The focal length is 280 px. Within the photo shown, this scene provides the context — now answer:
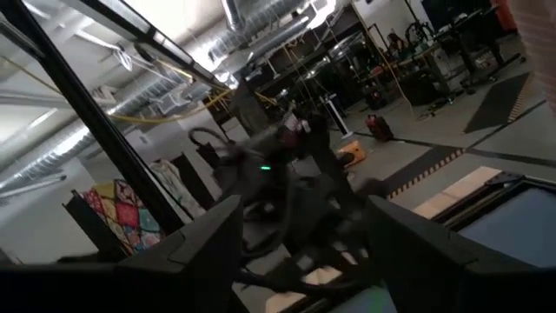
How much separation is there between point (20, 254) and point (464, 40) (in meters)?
7.054

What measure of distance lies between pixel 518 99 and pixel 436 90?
5.023 feet

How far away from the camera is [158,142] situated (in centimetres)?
523.1

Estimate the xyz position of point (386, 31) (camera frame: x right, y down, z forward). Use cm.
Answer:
(190.5, -226.6, 503.6)

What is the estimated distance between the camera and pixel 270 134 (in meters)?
0.429

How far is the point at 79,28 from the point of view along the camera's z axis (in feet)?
7.836

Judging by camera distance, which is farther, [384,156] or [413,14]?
[413,14]

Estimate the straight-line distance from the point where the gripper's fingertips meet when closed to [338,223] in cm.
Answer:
26.4

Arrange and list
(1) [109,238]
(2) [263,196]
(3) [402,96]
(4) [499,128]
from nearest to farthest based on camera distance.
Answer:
(2) [263,196]
(4) [499,128]
(1) [109,238]
(3) [402,96]

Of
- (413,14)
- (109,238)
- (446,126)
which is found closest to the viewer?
(109,238)

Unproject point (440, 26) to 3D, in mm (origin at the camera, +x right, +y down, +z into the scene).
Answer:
(2358, -1935, 4115)

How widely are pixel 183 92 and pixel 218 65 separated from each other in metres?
0.794

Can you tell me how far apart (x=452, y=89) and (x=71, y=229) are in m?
6.149

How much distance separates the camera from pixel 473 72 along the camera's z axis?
4095 mm

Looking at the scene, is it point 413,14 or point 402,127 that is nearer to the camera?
point 402,127

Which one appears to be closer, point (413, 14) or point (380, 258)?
point (380, 258)

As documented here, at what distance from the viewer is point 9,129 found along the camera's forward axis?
3627 millimetres

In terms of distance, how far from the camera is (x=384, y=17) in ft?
16.443

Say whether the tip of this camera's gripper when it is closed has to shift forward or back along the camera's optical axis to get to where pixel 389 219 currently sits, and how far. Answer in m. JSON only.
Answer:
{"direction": "back", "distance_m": 0.023}

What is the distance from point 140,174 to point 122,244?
300.8 centimetres

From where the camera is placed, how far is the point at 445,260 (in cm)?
6.2

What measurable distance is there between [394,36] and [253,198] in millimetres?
5588

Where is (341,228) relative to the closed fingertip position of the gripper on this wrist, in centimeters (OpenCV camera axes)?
(6.7, 7.0, 24.5)

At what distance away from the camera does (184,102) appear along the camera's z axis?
5.138 m

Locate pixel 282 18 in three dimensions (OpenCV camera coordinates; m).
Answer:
(0.044, -2.486, 5.017)

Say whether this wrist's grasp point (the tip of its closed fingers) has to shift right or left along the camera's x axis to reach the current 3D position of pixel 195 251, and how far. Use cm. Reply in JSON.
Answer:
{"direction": "left", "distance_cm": 2.9}

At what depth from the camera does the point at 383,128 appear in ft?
13.904
